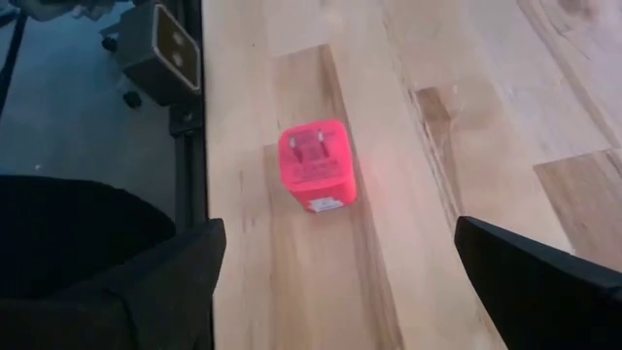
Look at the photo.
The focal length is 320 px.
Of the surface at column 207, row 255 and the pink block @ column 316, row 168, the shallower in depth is the surface at column 207, row 255.
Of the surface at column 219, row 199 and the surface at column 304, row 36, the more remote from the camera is the surface at column 304, row 36.
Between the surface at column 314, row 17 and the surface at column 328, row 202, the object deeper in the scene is the surface at column 314, row 17.
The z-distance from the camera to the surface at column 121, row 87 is 1.406 m.
